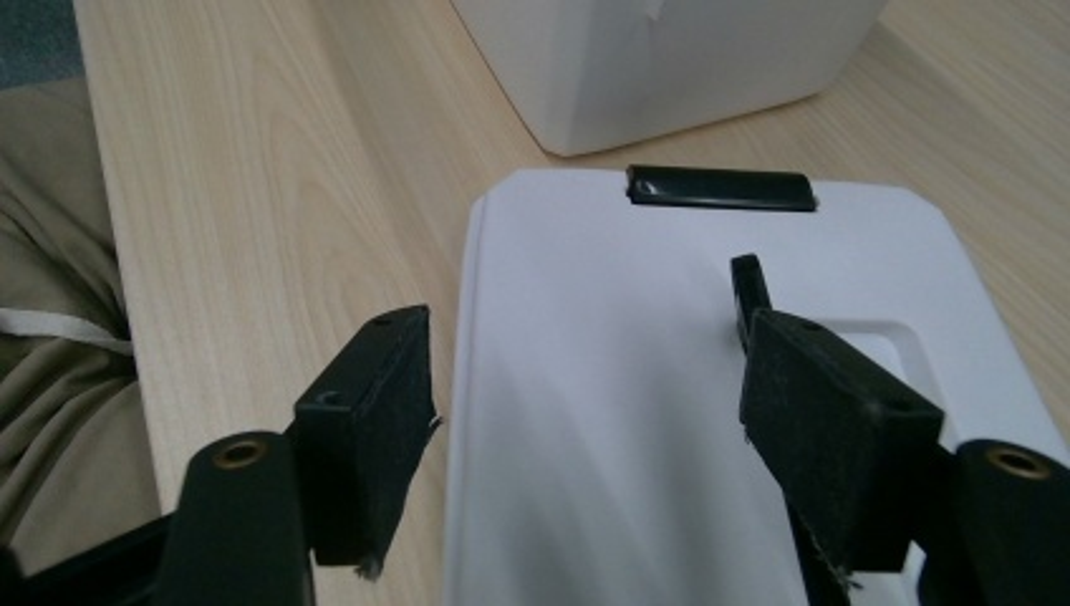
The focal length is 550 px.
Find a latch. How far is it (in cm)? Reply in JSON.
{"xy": [717, 190], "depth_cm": 19.3}
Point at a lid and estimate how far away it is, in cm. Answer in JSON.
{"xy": [606, 314], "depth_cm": 16.9}
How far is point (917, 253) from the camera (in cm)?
18.8
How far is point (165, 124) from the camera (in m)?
0.229
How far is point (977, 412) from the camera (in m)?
0.160
